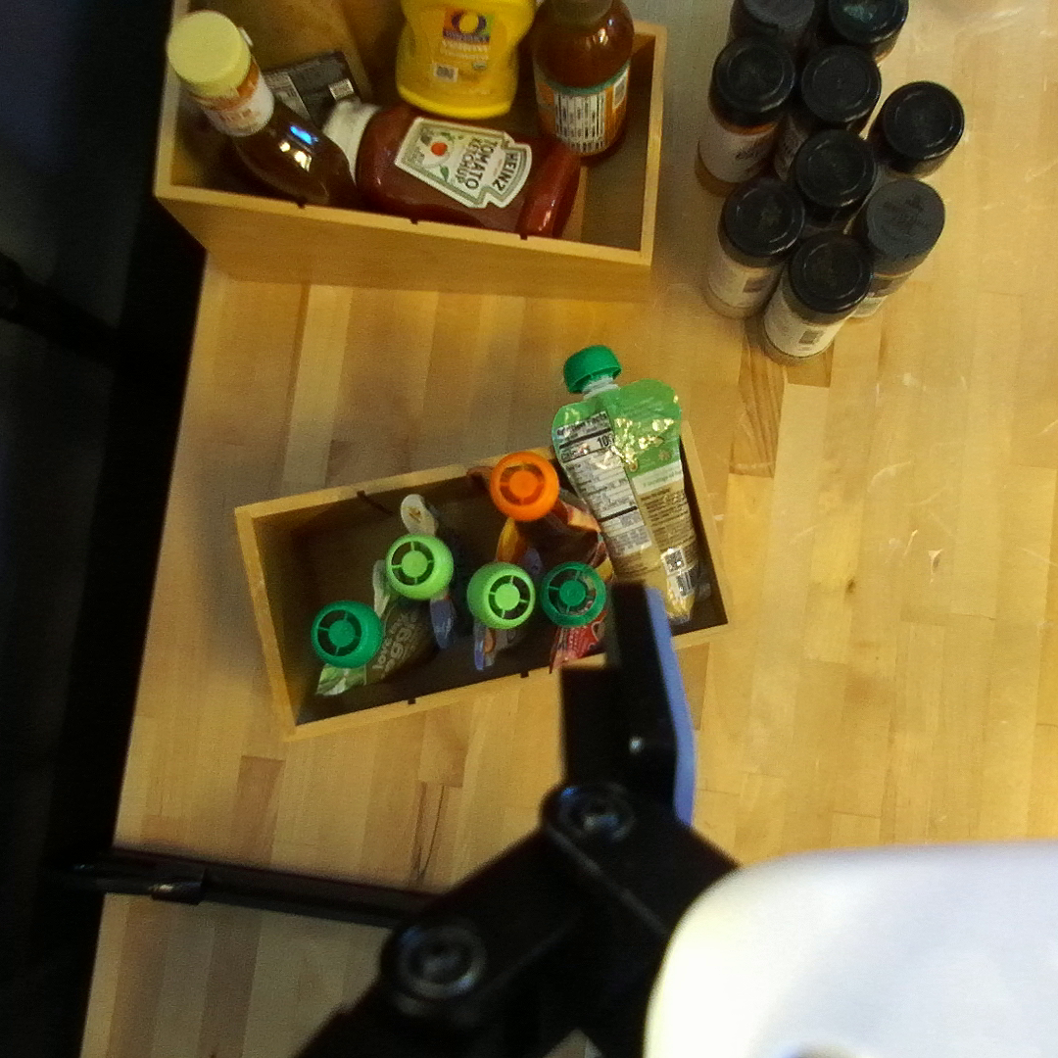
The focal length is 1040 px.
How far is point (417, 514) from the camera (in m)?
0.520
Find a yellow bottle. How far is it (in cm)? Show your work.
Location: (474, 57)
Opposite edges: (397, 59), (516, 59)
Apparent size = 516 − 397 = 119 px
True size ≈ 7.0 cm
Distance from the camera = focal length × true size / apparent size = 1040 × 7.0 / 119 = 61.2 cm
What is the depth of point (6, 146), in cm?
72.1
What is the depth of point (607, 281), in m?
0.627
